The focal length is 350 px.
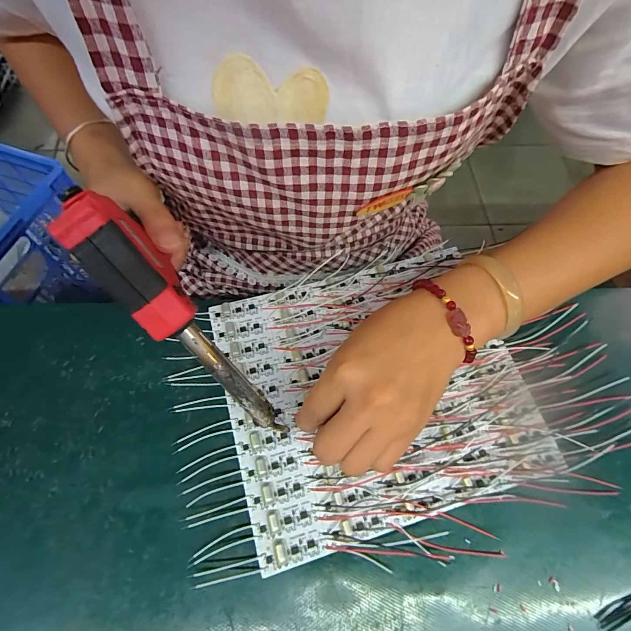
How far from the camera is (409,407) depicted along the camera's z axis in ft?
0.642

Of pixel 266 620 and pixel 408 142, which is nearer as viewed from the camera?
pixel 408 142

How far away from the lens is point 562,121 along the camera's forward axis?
243mm

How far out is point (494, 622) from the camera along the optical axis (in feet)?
0.737

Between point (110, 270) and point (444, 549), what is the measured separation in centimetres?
27.5

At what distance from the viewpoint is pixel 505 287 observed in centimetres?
22.3

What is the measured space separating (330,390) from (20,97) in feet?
5.763

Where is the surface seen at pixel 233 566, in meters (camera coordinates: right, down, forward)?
(-0.054, 0.163, 0.226)

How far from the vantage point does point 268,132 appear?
18.8 cm

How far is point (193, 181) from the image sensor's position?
231 mm

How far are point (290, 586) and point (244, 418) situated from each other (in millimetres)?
111

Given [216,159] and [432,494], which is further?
[432,494]

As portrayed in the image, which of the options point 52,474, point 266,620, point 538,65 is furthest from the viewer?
point 52,474

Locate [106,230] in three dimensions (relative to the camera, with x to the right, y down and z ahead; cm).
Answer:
(-10.8, -4.4, 17.9)

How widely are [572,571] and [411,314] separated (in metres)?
0.210

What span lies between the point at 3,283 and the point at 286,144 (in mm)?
784

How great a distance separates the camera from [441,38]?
0.175 m

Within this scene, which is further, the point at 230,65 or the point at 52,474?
the point at 52,474

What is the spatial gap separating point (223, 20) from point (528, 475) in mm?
347

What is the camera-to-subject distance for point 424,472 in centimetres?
25.5

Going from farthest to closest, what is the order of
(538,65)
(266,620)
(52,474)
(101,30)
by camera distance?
(52,474), (266,620), (538,65), (101,30)

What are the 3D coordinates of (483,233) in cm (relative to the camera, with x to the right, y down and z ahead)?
(59.7, -29.0, 123.4)

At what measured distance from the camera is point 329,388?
0.669 feet
